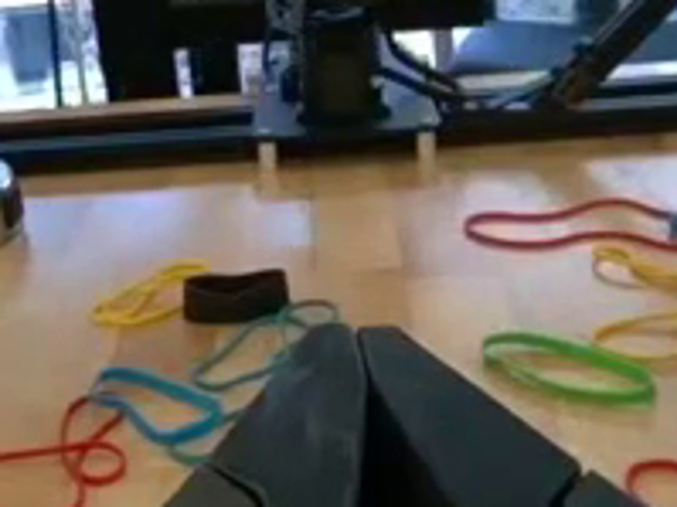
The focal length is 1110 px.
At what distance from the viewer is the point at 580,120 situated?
76.4 centimetres

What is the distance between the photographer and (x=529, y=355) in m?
0.494

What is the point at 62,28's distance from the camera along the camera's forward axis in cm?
111.2

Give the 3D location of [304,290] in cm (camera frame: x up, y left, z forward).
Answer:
(-1.9, 1.9, 56.8)

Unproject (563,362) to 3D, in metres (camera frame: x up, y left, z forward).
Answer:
(-0.046, -0.094, 0.487)

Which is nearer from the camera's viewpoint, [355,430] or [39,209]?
[355,430]

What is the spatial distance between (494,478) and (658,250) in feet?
1.768

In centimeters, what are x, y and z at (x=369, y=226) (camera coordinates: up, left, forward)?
(1.6, -1.6, 64.2)

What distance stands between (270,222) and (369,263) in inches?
3.51

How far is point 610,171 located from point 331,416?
0.646m

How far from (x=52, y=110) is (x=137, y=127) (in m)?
0.082

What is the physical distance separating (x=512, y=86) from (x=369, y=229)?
217 mm

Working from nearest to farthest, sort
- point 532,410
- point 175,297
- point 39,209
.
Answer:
point 532,410
point 175,297
point 39,209

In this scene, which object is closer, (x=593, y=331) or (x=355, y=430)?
(x=355, y=430)

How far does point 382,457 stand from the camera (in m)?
0.087

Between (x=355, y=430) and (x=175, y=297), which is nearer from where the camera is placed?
(x=355, y=430)

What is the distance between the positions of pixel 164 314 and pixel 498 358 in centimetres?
16.6

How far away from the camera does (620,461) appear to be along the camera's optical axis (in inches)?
16.54

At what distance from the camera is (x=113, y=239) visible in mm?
639

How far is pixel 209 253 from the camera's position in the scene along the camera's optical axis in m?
0.616

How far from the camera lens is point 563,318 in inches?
20.78

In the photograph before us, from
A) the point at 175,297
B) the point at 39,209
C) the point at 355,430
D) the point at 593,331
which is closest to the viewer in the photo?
the point at 355,430

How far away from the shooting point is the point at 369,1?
2.284 ft
